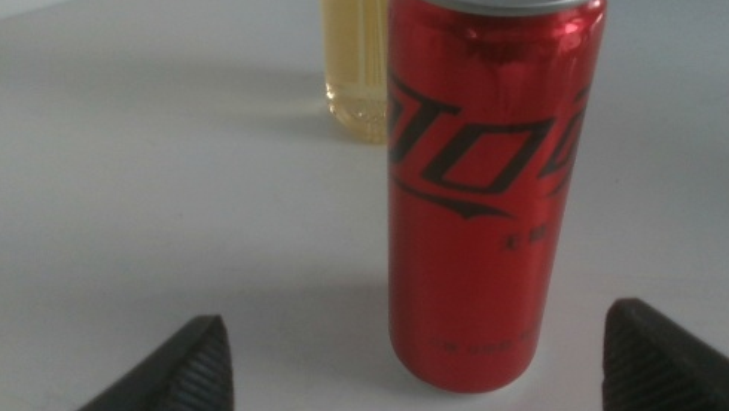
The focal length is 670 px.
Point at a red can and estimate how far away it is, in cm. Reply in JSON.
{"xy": [496, 157], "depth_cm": 16.9}
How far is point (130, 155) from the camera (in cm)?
35.6
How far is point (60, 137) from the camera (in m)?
0.370
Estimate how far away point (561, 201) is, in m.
0.196
